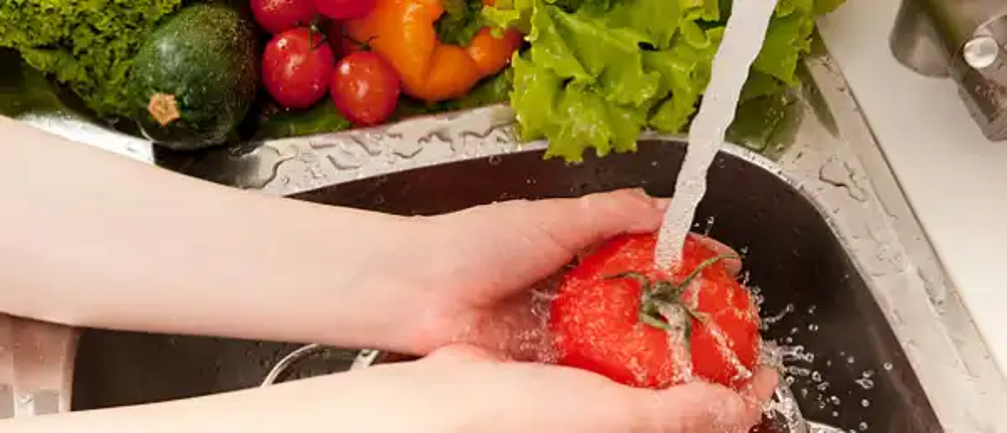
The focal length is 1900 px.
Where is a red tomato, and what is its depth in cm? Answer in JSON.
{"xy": [638, 323], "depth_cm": 75.1}
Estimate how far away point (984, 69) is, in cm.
81.0
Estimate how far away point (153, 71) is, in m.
0.858
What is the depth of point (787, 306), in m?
0.889
